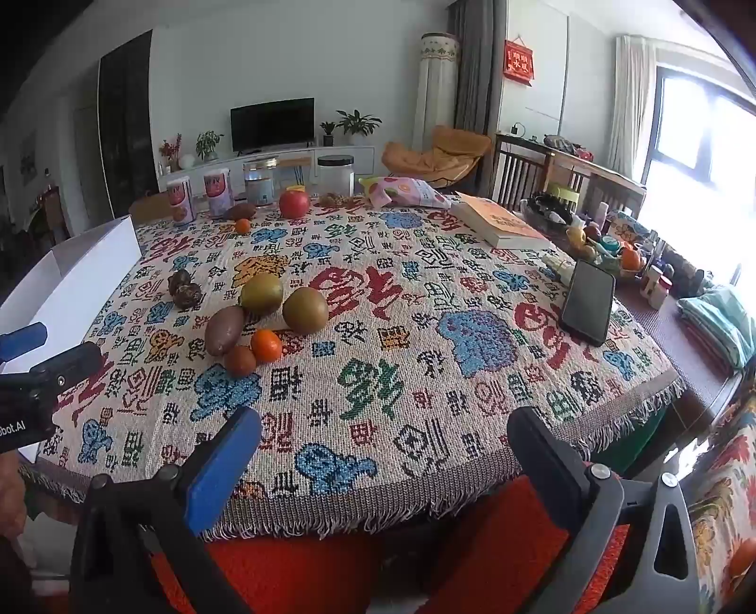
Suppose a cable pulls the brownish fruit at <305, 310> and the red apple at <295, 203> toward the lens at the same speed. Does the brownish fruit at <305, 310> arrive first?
yes

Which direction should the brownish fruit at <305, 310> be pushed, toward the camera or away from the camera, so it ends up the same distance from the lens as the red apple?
away from the camera

